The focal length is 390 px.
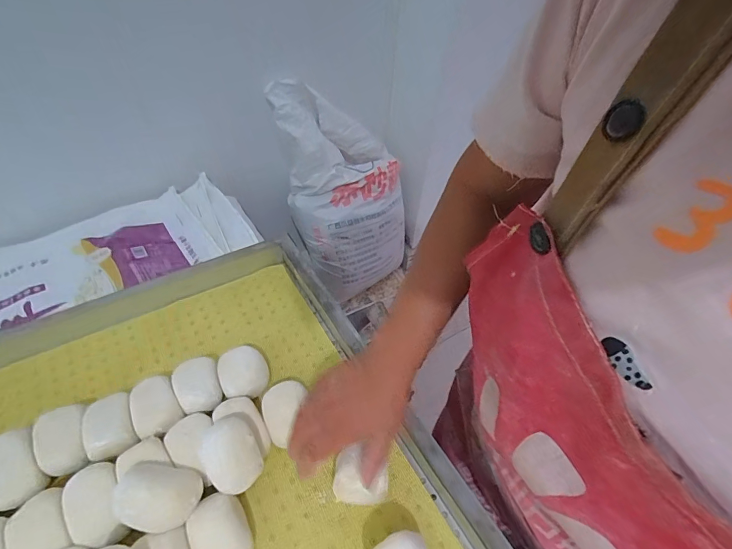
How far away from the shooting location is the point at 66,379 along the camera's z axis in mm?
529

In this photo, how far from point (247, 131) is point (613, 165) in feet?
3.54

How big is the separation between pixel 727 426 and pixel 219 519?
41.7 centimetres

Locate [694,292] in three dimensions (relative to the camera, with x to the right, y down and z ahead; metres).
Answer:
(0.149, 0.008, 0.176)

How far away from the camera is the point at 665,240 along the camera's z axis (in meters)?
0.18

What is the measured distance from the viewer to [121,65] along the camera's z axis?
707 millimetres

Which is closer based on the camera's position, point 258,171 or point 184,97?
point 184,97

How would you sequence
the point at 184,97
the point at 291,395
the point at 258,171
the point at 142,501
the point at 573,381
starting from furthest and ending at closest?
the point at 258,171
the point at 184,97
the point at 291,395
the point at 142,501
the point at 573,381

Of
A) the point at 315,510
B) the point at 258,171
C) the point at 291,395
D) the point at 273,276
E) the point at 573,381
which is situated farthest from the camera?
the point at 258,171

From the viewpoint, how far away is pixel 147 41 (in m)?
0.64

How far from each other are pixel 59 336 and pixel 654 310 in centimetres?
68.7

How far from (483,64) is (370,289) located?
89.5cm

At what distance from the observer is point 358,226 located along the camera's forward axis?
1.39 metres

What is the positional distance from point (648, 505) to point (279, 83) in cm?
121.5

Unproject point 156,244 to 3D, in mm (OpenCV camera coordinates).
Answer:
(-566, -81, 1053)

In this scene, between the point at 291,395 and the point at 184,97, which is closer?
the point at 291,395

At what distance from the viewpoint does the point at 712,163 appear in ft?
0.55

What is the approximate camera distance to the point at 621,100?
194 mm

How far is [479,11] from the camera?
110.3 cm

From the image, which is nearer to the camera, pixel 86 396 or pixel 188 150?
pixel 86 396

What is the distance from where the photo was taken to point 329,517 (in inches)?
16.73

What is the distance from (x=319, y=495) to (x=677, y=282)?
40.7cm

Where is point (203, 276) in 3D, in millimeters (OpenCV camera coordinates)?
(-260, 4, 626)
